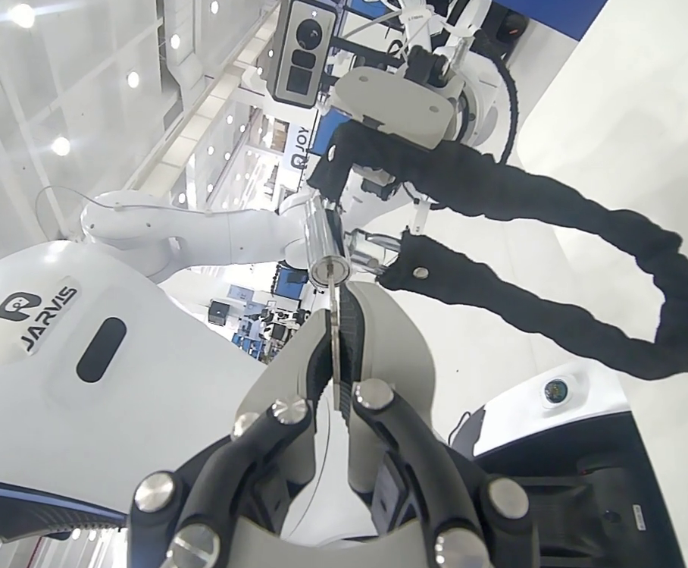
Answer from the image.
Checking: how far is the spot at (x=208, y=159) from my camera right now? Roughly 560.7cm.
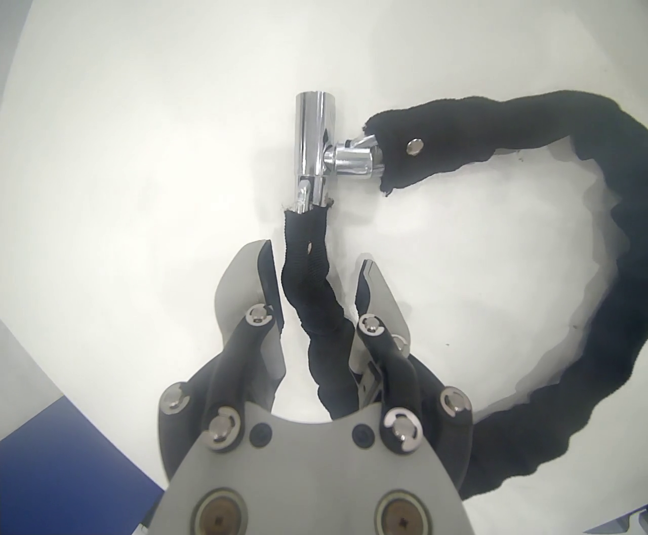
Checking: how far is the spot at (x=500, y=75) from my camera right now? Roughly 9.7cm.
